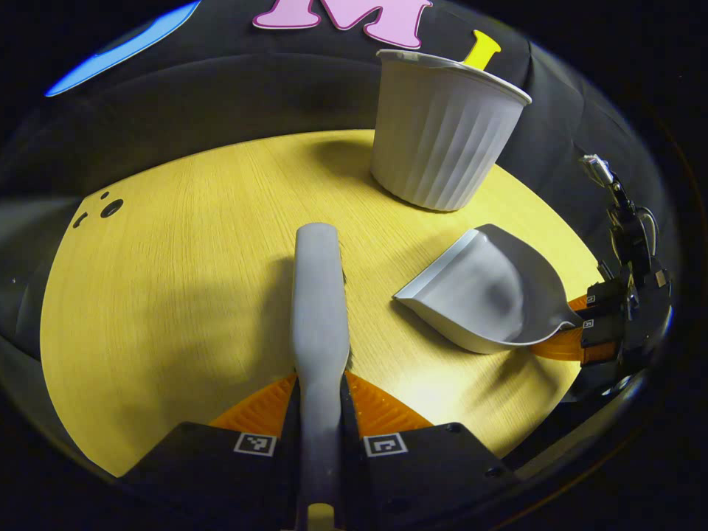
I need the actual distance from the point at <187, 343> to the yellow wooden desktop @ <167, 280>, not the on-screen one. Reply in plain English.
I get 3.4 inches.

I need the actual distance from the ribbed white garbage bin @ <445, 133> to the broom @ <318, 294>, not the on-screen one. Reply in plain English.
I get 9.5 inches.

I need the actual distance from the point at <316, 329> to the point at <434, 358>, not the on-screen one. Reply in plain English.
I get 5.3 inches.

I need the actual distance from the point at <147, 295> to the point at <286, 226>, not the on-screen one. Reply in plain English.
I get 7.3 inches.

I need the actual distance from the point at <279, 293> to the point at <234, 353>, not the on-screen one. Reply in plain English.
I get 3.0 inches.

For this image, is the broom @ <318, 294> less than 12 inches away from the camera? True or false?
True.

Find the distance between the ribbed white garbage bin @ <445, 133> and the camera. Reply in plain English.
Around 8.5 inches.

